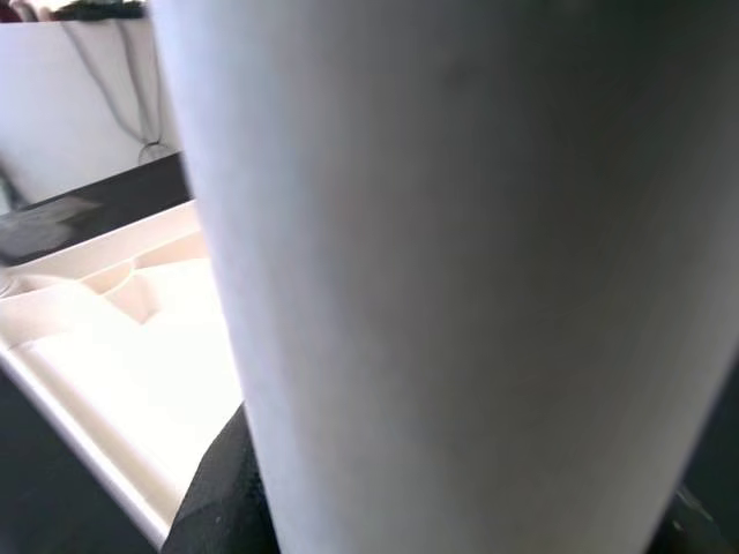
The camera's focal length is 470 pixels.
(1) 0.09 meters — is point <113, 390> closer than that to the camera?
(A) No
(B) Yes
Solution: A
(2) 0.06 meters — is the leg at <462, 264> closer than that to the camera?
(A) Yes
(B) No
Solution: A
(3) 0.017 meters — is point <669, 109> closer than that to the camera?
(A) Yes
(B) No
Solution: B
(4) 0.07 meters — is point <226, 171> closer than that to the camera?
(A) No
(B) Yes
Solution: B
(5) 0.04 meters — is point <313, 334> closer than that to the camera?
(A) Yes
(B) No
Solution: B
